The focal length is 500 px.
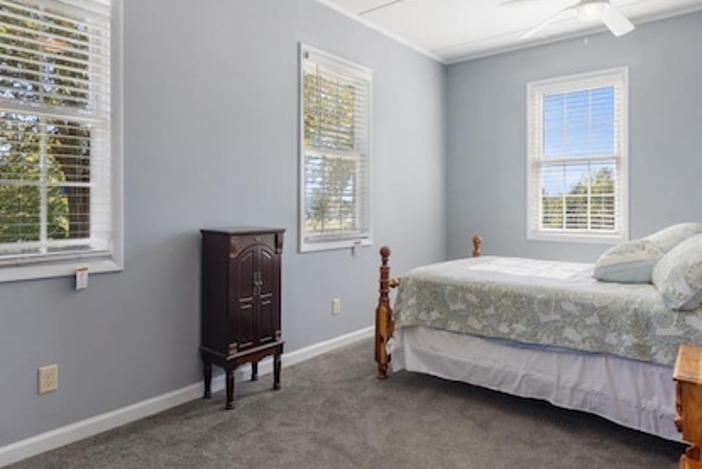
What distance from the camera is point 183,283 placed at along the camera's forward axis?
9.67 feet

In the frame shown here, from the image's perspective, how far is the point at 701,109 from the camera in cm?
394

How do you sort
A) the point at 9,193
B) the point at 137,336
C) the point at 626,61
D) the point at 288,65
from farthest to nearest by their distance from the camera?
the point at 626,61, the point at 288,65, the point at 137,336, the point at 9,193

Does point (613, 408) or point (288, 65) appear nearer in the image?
point (613, 408)

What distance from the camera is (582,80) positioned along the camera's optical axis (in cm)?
450

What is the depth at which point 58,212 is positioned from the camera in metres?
2.45

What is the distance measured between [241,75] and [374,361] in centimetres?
222

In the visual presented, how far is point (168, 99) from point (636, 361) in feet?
9.37

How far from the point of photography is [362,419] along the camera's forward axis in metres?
2.73

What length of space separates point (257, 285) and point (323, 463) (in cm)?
112

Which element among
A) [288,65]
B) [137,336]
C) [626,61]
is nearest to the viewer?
[137,336]

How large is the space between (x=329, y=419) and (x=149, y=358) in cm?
106

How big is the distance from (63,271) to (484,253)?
390 cm

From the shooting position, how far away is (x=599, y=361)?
257 cm

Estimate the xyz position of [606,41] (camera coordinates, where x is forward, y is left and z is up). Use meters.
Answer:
(4.36, -2.27, 1.72)

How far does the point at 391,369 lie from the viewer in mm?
3455

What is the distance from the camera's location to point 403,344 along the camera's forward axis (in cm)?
332

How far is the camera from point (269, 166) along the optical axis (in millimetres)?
3490

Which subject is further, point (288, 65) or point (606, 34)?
point (606, 34)

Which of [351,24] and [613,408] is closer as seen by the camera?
[613,408]

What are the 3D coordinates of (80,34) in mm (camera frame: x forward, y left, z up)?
(2485, 1364, 1009)

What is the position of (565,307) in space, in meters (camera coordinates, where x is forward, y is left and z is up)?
(2.65, -1.14, -0.38)

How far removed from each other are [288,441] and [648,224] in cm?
353
